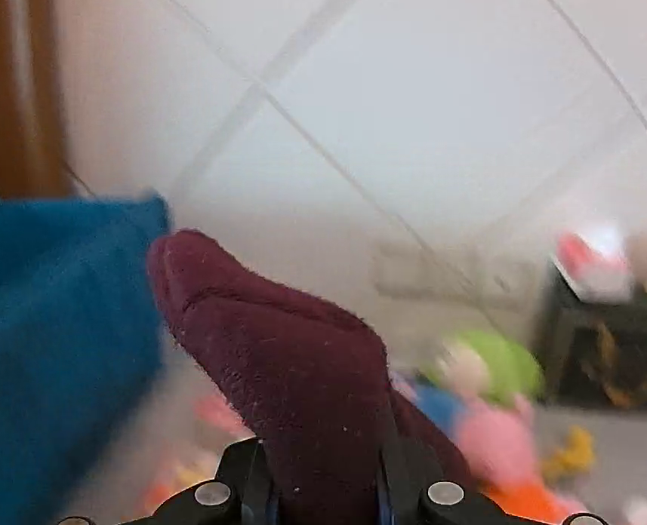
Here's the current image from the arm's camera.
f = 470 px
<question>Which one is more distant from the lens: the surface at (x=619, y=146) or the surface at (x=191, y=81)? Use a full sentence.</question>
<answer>Depth comparison of the surface at (x=619, y=146) and the surface at (x=191, y=81): the farther is the surface at (x=191, y=81).</answer>
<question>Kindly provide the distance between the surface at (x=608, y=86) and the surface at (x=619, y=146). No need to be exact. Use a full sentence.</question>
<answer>The direct distance between the surface at (x=608, y=86) and the surface at (x=619, y=146) works out to 0.09 m.</answer>
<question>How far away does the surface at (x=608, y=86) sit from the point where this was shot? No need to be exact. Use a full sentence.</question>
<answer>The surface at (x=608, y=86) has a depth from the camera of 0.56 m.</answer>
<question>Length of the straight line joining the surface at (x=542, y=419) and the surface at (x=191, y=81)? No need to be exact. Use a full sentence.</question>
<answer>Going straight from the surface at (x=542, y=419) to the surface at (x=191, y=81) covers 0.78 m.</answer>
